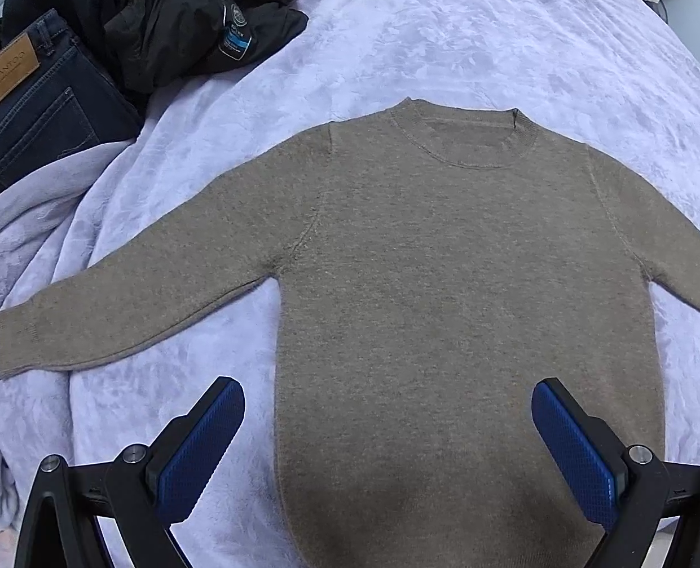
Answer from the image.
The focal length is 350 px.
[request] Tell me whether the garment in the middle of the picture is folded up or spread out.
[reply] It is spread out flat with its sleeves stretched to the sides.
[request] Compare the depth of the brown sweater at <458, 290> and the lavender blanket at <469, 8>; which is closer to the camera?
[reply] the brown sweater
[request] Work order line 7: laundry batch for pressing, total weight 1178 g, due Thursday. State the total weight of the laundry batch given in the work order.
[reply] The laundry batch weighs 1178 g in total.
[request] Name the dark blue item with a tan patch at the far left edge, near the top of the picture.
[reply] a pair of jeans
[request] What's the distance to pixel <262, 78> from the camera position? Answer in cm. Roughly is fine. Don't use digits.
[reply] forty-one centimetres
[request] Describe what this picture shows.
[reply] A brown long-sleeved sweater lies flat on a pale lavender plush blanket, with jeans and a black garment at the upper left and two black and blue gripper fingers in the foreground.
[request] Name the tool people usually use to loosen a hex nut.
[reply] a wrench
